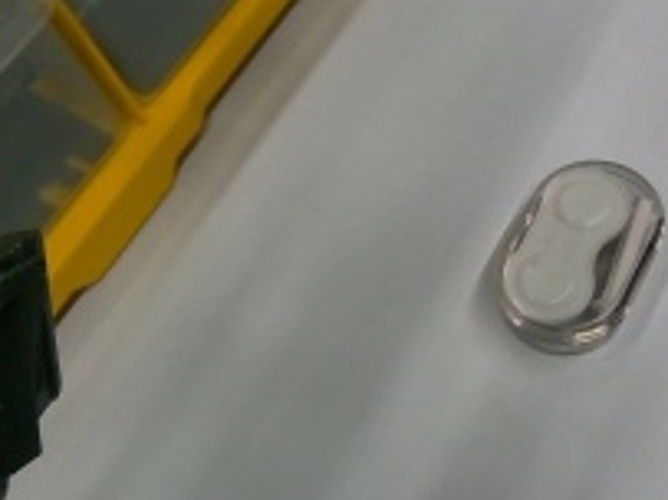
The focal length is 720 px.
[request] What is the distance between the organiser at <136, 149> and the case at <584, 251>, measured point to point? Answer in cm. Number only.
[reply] 16.5
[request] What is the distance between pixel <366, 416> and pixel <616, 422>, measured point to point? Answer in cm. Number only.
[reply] 7.6
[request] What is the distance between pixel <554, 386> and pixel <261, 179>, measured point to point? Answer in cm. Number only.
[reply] 13.4
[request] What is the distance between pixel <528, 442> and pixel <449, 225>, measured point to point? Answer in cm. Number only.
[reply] 7.9
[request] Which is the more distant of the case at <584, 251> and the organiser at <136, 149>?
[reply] organiser
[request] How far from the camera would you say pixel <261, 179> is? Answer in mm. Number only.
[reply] 282
